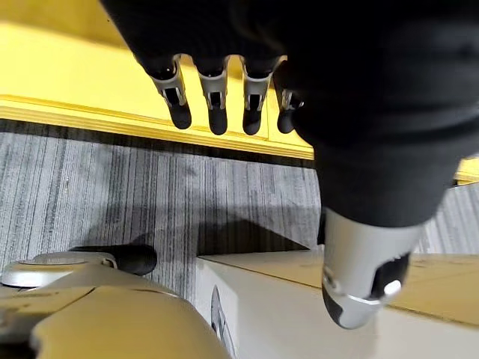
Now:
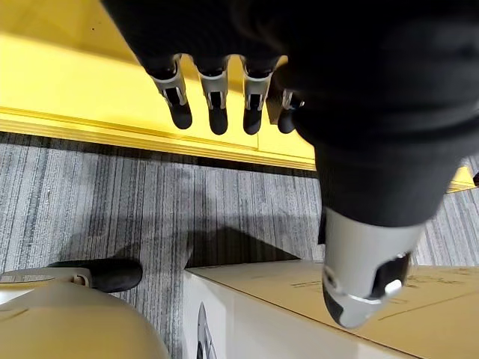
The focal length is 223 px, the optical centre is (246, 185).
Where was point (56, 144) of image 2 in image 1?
[73, 135]
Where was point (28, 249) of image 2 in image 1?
[49, 235]
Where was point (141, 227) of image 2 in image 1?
[155, 216]
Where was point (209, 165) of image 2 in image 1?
[219, 156]
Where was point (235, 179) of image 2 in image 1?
[244, 170]
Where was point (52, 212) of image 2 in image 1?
[70, 200]
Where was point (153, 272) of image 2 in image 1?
[166, 259]
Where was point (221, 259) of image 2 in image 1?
[231, 247]
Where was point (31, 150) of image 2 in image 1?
[49, 141]
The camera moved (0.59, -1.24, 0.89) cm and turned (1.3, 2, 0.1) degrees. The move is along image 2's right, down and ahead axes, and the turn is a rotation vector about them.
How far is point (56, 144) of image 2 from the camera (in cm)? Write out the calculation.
Same point in image 1: (73, 135)
Lens distortion: small
Corrected for the turn = (73, 135) rotated by (-1.3, -2, -0.1) degrees = (61, 139)
Shift in x = 61 - 56 = 5 px, too small to triangulate
Depth by eye ≈ 51.9 cm
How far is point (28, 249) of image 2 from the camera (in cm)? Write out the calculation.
Same point in image 1: (49, 235)
Lens distortion: small
Corrected for the turn = (49, 235) rotated by (-1.3, -2, -0.1) degrees = (34, 242)
Shift in y = 242 - 249 = -7 px, too small to triangulate
Depth by eye ≈ 45.1 cm
